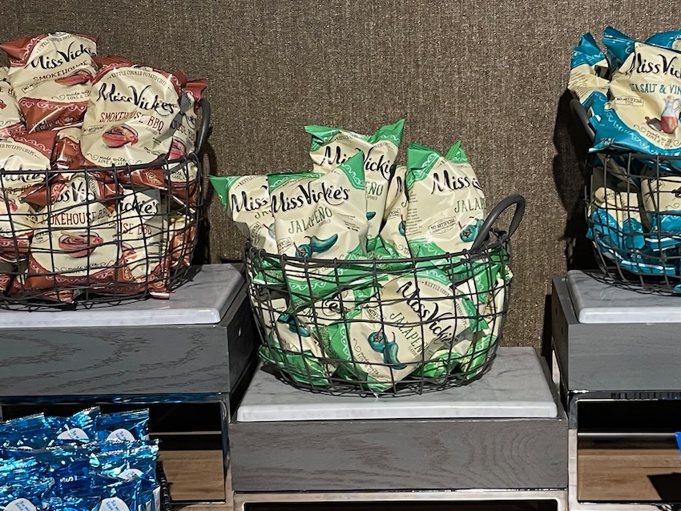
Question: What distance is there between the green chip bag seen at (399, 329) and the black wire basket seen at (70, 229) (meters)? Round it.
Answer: 0.4 metres.

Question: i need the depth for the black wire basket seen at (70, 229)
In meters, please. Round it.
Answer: 2.0 metres.

